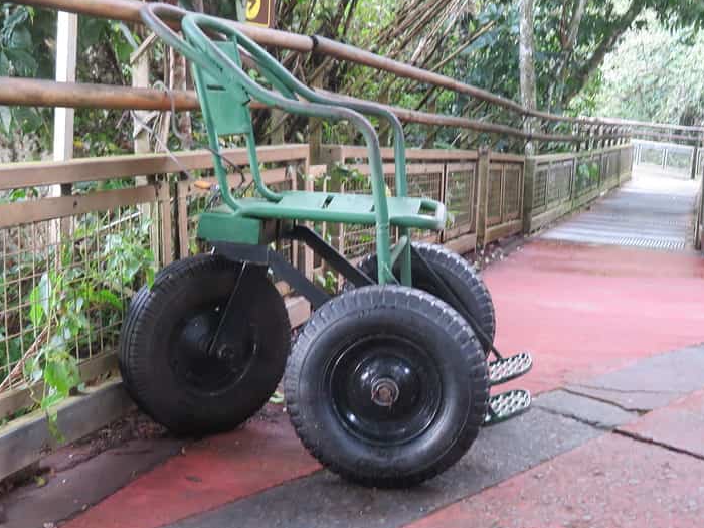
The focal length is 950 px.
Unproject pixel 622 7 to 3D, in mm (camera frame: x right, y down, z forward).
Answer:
(5188, -4927, 18077)

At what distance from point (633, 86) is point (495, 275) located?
29.3m

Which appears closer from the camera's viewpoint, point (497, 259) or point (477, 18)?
point (497, 259)

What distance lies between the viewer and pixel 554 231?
9.25 m

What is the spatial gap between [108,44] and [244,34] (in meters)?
1.28

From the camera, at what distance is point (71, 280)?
2491mm

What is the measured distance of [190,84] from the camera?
3.81 metres

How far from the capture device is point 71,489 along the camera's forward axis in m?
2.49

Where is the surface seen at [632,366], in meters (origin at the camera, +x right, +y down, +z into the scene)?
(1.13, 0.42, 3.77)

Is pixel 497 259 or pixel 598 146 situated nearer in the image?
pixel 497 259

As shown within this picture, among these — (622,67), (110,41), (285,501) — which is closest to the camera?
(285,501)

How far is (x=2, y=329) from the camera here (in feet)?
8.01

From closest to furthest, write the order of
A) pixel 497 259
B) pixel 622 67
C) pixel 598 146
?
pixel 497 259 → pixel 598 146 → pixel 622 67

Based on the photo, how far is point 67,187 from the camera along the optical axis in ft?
8.47

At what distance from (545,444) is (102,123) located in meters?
2.24

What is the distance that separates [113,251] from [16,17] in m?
0.99

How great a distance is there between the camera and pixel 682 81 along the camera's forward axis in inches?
1247

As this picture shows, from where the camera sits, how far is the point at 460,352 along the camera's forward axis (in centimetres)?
230

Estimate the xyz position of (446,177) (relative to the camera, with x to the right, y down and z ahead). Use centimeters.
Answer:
(60, -55, 601)

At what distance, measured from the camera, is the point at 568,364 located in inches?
150

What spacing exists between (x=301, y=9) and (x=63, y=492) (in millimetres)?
2903

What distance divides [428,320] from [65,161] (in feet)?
3.23

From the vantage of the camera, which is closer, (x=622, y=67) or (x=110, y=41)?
(x=110, y=41)
